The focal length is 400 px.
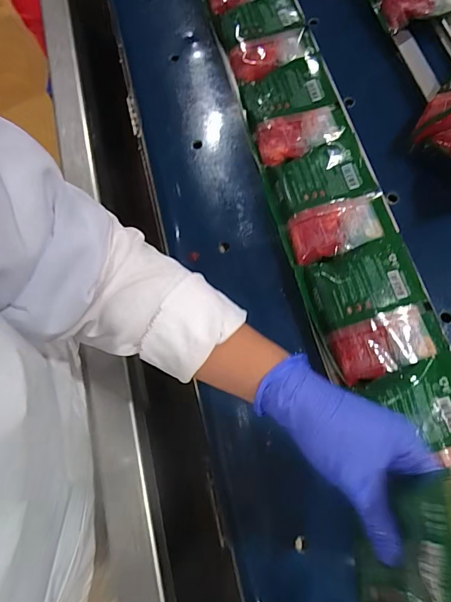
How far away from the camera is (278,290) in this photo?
1.542 ft

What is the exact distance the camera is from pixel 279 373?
287 mm

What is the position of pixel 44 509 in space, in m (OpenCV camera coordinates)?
(-0.097, 0.113, 0.236)

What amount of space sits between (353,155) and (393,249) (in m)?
0.129

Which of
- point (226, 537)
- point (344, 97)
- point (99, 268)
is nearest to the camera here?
point (99, 268)

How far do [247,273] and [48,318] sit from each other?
253mm

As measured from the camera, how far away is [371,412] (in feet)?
0.902

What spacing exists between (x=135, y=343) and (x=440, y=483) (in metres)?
0.226

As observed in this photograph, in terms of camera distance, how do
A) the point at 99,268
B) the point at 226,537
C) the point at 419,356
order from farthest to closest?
the point at 226,537 → the point at 419,356 → the point at 99,268

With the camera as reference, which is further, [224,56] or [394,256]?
[224,56]

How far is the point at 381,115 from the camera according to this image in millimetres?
517

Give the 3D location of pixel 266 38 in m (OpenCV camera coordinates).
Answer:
(0.059, -0.370, 0.536)

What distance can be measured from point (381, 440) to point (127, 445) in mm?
262

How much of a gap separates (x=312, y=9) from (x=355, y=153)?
0.999 feet

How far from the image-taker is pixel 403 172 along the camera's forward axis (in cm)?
48.3

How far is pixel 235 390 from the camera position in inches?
12.32

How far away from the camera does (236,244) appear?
1.624 ft

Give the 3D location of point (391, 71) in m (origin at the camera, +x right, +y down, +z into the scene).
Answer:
(0.236, -0.327, 0.527)

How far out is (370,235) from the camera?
443mm

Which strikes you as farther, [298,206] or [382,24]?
[382,24]

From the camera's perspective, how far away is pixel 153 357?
0.314m

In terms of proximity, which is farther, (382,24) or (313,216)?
(382,24)

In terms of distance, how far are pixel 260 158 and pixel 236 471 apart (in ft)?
1.234
